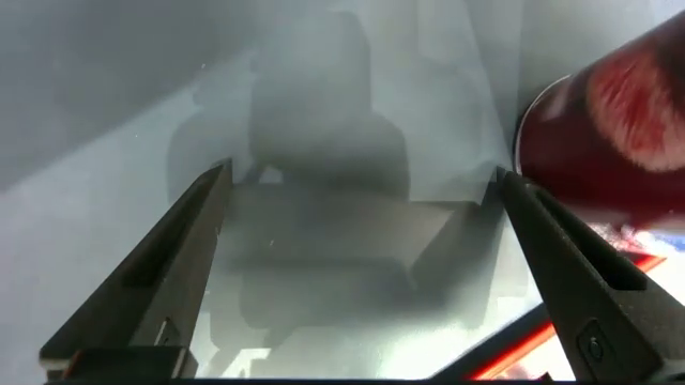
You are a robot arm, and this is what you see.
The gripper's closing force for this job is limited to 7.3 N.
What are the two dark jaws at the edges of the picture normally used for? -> They are normally used for grasping and holding objects.
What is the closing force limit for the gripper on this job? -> The closing force limit is 7.3 N.
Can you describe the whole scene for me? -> Two dark gripper jaws reach in from the lower left and lower right over a shiny grey surface with blurry shadows and reflections. A dark red, rounded object sits at the upper right, partly cut off by the edge of the photo. Below it, at the lower right, there are bright red and black strips and some patches of other colours.
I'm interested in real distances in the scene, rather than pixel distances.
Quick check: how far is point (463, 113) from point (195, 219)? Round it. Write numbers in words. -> Four inches.
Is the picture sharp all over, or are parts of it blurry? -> Parts of it are blurry, including the soft shadows and reflections on the grey surface.
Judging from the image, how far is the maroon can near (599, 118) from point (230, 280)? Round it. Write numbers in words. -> Five inches.
